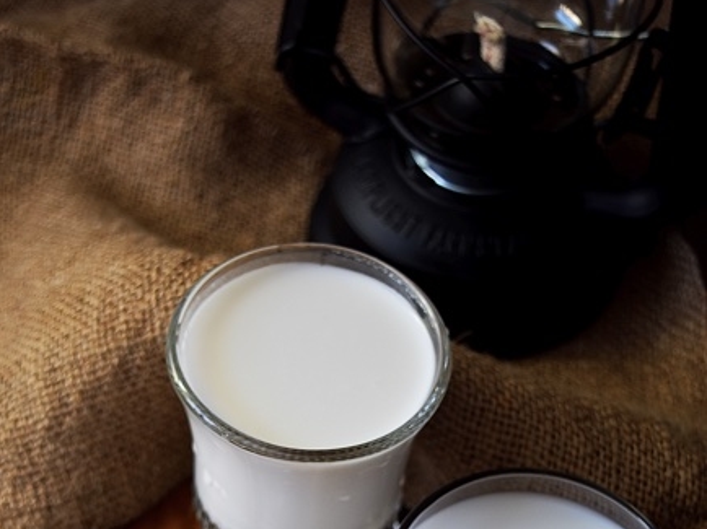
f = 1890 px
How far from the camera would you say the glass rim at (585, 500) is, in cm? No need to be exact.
57 centimetres or so.
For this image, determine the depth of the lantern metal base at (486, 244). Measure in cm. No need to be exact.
Looks like 60 centimetres.
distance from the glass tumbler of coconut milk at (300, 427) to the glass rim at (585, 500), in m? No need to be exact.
Roughly 0.09 metres.
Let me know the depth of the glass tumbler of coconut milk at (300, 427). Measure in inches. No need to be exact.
Estimated at 22 inches.
